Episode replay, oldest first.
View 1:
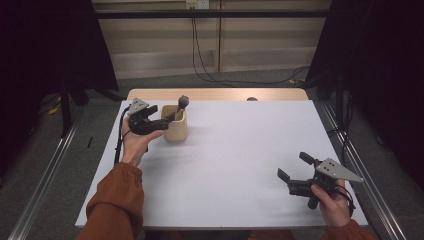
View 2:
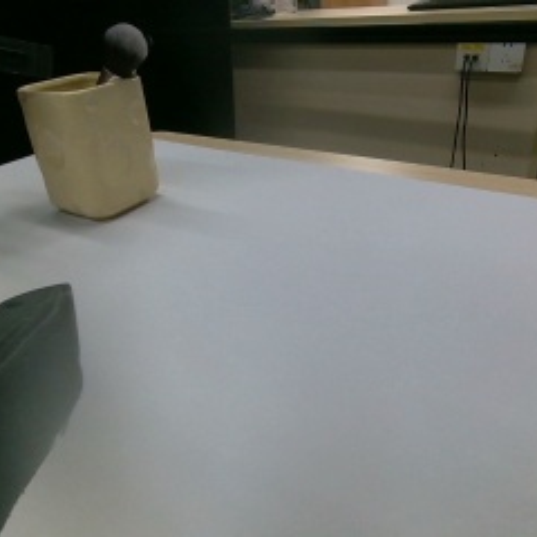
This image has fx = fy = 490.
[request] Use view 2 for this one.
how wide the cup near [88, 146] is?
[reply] ~0.097 m.
